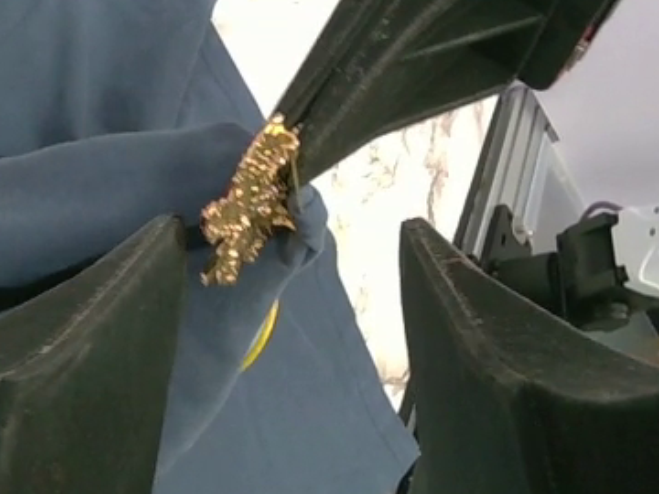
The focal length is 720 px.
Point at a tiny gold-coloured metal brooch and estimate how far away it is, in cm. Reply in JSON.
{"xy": [240, 220], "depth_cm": 14.5}
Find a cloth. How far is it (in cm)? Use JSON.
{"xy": [83, 105], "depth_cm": 35.7}
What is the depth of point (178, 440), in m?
0.18
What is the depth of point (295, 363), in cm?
43.9
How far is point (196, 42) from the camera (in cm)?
40.7
